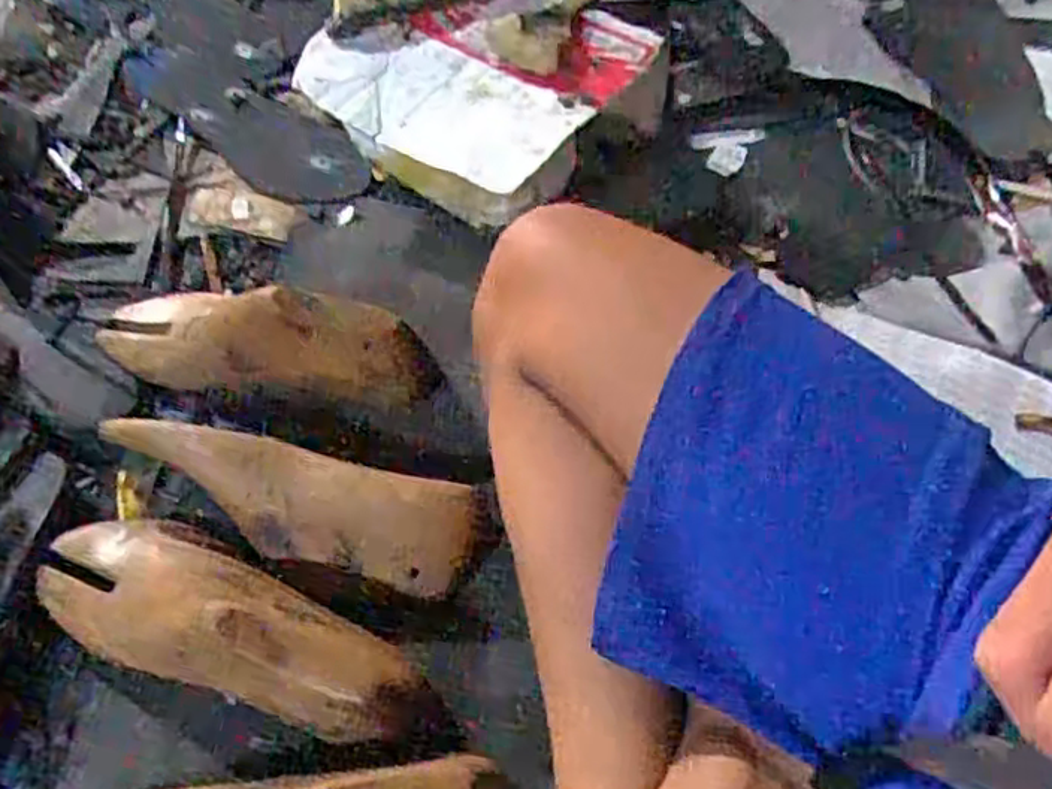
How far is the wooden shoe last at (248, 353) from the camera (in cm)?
61.5
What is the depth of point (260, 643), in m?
0.486
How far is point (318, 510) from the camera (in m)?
0.516
